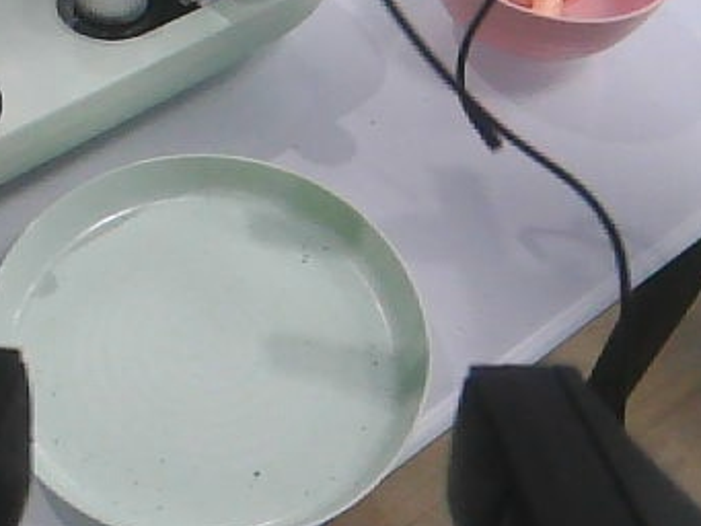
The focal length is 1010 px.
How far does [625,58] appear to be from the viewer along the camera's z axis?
594mm

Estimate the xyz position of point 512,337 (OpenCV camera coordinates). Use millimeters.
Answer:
(73, 33, 468)

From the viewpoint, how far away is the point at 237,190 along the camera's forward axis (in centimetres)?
47.3

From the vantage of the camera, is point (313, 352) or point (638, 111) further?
point (638, 111)

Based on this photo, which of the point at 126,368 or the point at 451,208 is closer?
the point at 126,368

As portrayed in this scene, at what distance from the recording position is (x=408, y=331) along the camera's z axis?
44.3 cm

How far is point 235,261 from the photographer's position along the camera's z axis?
0.457 m

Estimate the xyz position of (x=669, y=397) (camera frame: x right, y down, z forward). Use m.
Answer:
(0.424, 0.178, 1.426)

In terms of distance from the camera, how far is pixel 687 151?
1.824 feet

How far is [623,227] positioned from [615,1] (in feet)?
0.488

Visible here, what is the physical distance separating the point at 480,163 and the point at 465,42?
0.074 meters

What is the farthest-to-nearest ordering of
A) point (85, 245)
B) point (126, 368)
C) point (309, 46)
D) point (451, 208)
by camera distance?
point (309, 46) → point (451, 208) → point (85, 245) → point (126, 368)

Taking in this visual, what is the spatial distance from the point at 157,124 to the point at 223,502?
0.203 meters

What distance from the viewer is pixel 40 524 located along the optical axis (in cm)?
37.7

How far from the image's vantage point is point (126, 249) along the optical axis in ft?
1.472

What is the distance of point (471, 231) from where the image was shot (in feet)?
1.640

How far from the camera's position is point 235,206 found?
473mm

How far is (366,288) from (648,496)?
368 mm

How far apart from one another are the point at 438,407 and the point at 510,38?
0.206m

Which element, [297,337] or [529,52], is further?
[529,52]

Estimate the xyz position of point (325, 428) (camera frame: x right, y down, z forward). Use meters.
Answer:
(-0.010, 0.067, 0.417)

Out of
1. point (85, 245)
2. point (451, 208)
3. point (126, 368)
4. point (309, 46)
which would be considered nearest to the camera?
point (126, 368)

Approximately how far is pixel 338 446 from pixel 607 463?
32.3 cm
